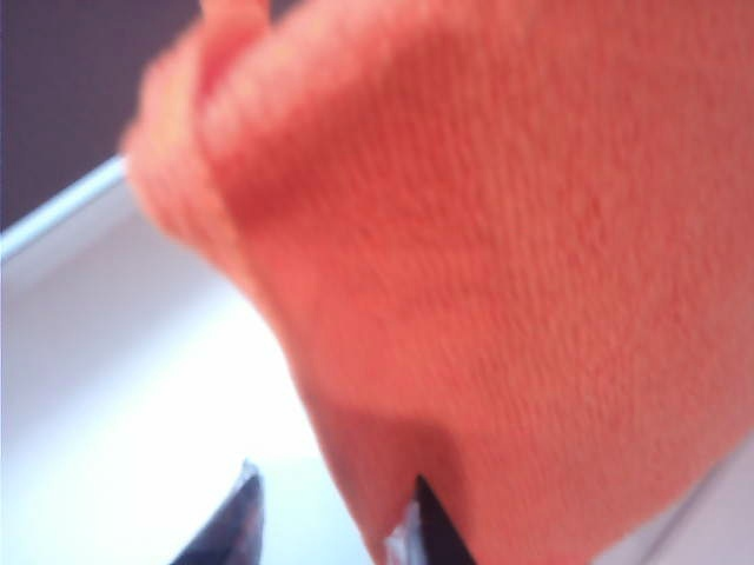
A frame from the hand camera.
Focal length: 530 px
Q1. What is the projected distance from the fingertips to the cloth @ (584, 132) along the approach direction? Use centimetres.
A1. 1.5 cm

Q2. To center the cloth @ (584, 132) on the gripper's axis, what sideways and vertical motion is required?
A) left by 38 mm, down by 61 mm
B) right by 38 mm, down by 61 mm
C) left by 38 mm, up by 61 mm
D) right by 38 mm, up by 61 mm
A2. D

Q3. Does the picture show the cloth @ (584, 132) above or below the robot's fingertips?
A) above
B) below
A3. A

